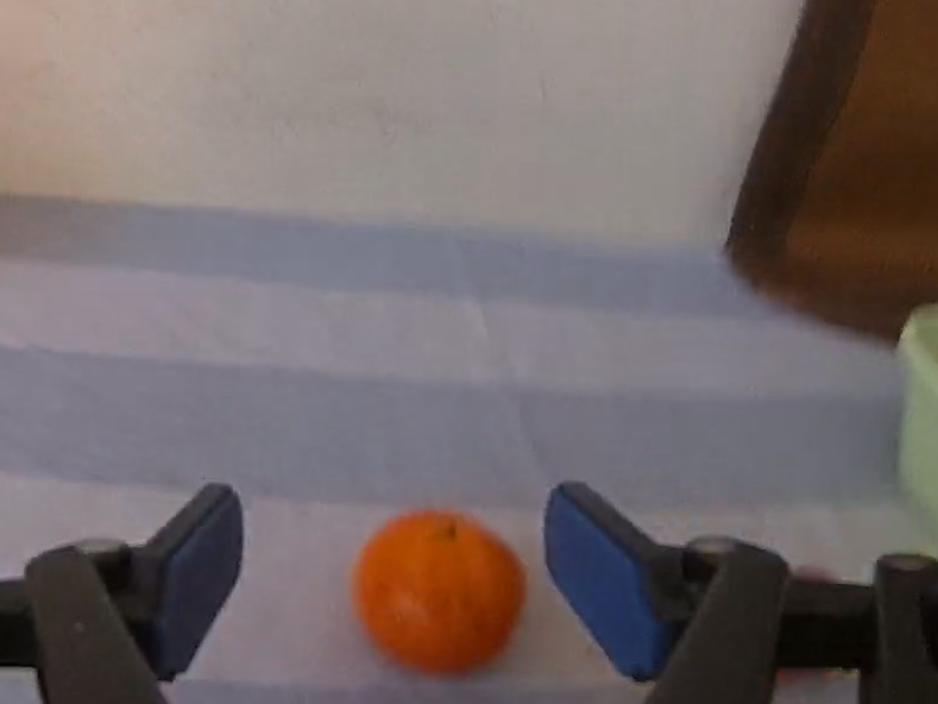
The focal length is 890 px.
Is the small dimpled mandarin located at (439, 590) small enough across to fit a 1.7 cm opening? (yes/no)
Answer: No
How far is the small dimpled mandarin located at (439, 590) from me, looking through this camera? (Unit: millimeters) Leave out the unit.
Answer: 181
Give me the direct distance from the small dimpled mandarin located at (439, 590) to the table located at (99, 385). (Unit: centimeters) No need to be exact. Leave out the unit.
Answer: 14
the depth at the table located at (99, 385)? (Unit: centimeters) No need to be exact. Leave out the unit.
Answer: 26
